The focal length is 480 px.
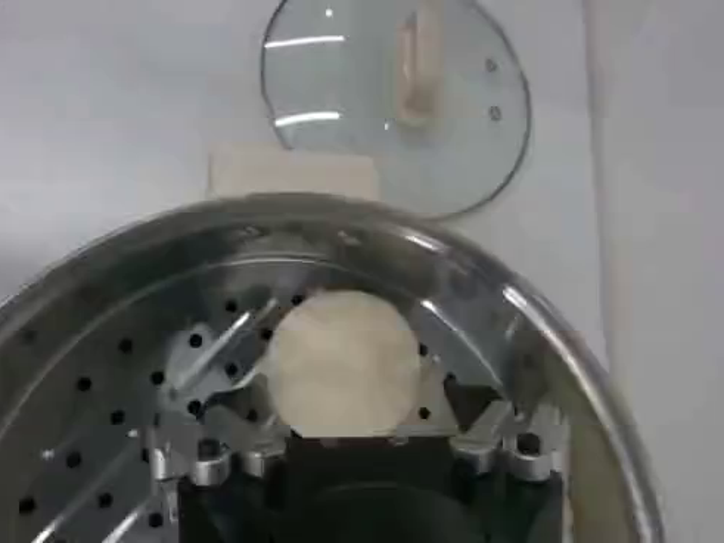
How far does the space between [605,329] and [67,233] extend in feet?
1.64

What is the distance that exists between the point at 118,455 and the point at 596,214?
1.631 ft

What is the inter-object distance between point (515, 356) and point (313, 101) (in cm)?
32.9

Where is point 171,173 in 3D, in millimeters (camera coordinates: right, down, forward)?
(-166, -85, 409)

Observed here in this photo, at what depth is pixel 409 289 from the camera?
0.24 meters

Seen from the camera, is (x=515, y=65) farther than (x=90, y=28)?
Yes

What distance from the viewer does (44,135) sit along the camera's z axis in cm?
38.8

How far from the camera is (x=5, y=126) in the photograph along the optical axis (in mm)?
381

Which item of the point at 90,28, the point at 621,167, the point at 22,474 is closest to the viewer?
the point at 22,474

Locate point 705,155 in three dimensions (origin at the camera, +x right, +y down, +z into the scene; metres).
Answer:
(0.295, -0.099, 0.432)

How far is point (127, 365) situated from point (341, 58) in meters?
0.38

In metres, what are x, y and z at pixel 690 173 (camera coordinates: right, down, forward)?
(0.290, -0.086, 0.443)

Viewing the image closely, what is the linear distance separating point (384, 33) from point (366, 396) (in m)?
0.43

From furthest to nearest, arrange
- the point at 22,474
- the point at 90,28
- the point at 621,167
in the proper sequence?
the point at 621,167, the point at 90,28, the point at 22,474

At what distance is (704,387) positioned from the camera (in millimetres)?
401

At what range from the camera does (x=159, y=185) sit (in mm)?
404

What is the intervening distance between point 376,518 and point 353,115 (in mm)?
419

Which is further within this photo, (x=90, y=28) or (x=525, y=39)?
(x=525, y=39)

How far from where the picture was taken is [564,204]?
51.5 centimetres

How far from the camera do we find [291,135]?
0.45 metres

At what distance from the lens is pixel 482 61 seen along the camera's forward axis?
1.716 ft

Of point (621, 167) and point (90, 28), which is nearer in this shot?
point (90, 28)

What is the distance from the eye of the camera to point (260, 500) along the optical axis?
11.5 centimetres
